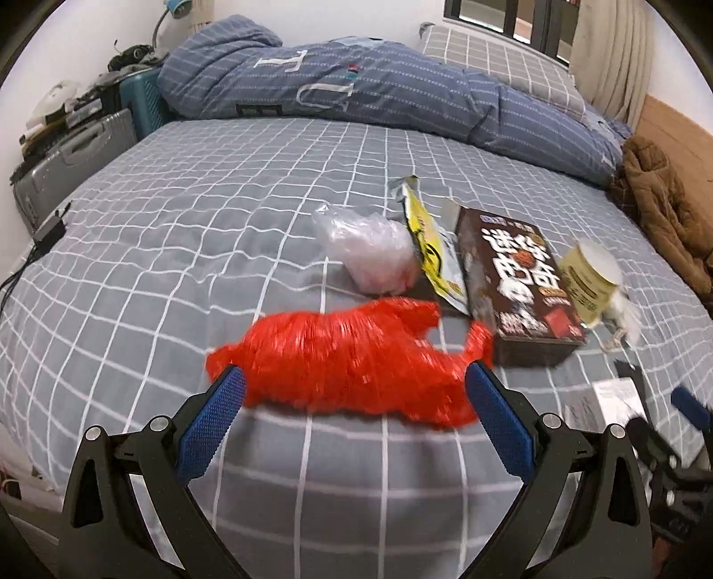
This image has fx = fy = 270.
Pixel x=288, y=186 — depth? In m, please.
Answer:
0.344
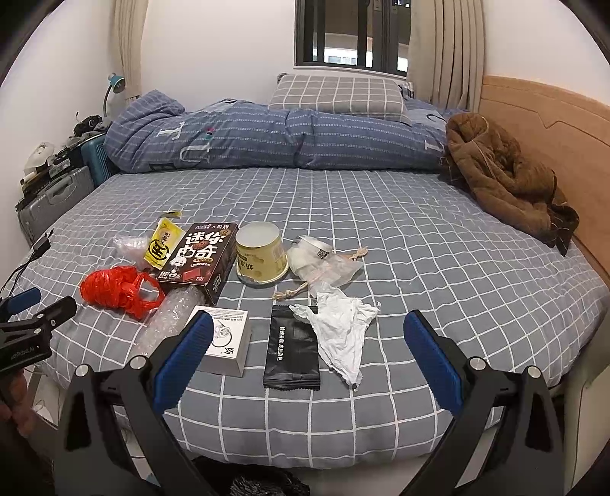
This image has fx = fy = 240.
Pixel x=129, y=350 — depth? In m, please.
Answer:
0.221
